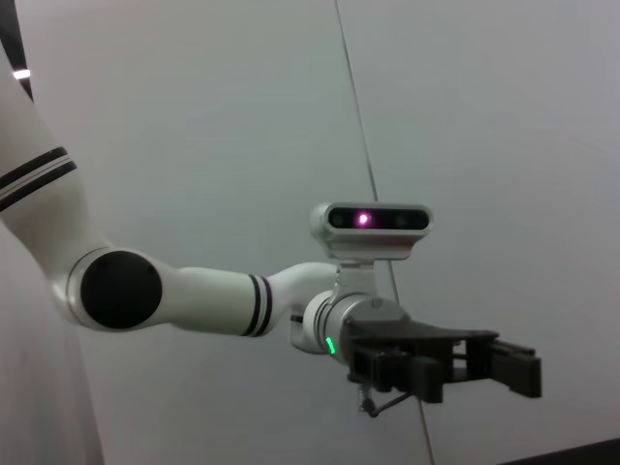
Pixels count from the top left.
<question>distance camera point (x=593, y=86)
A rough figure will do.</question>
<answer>about 77 centimetres</answer>
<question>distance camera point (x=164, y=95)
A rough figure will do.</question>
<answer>about 73 centimetres</answer>
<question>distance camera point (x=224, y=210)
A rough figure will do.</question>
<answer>about 73 centimetres</answer>
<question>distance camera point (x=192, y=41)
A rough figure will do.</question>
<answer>about 74 centimetres</answer>
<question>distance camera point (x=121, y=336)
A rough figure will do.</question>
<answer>about 71 centimetres</answer>
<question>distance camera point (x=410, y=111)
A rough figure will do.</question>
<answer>about 75 centimetres</answer>
